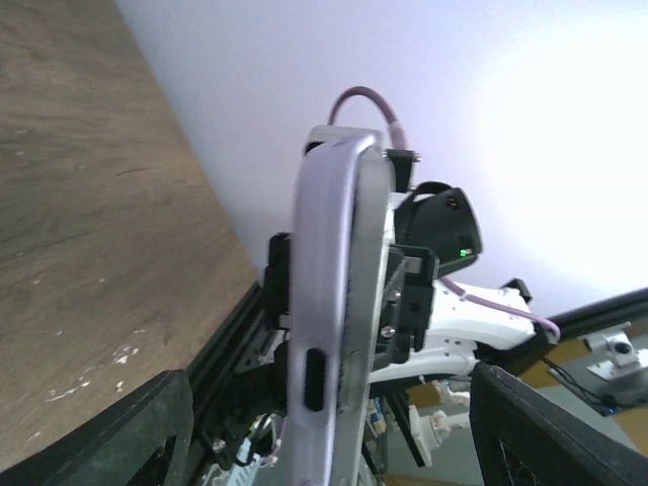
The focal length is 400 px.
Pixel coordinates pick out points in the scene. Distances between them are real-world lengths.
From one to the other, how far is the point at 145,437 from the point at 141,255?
0.47 m

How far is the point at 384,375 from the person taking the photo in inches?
19.96

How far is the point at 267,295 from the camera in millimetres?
255

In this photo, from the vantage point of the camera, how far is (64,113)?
45.7 cm

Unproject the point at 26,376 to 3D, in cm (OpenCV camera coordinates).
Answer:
(-23.9, 10.3, 31.1)

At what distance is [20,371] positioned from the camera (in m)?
0.31

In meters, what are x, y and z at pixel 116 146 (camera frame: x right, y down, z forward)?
(-0.282, -0.134, 0.524)

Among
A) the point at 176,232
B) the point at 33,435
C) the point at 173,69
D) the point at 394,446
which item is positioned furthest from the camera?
the point at 394,446

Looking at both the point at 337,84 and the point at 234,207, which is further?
the point at 234,207

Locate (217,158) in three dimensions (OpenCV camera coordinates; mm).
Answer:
(-216, -171, 771)

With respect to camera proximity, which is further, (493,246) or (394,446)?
(394,446)

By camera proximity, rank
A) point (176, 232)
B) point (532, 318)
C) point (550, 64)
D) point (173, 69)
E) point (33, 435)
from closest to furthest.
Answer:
1. point (33, 435)
2. point (532, 318)
3. point (176, 232)
4. point (550, 64)
5. point (173, 69)

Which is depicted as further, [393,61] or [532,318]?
[393,61]

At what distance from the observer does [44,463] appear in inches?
2.15

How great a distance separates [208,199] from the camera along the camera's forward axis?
70.4 centimetres

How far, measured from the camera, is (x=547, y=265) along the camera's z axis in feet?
2.46

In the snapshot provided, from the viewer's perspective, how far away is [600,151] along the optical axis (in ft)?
2.17

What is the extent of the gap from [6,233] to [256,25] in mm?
544

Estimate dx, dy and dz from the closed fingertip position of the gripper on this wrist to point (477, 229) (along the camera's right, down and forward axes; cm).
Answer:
(10.9, -4.7, 19.5)

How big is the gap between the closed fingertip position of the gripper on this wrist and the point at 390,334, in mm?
133

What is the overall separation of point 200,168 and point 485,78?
1.705ft

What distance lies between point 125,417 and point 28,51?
54.5cm

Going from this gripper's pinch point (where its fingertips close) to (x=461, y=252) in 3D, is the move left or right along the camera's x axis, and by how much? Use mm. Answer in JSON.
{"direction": "right", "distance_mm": 99}

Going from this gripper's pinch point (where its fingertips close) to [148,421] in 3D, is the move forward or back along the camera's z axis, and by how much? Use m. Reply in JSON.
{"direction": "back", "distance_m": 0.029}

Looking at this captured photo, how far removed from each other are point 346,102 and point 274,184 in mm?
204

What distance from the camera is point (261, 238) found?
0.81 meters

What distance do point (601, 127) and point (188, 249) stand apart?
2.279 ft
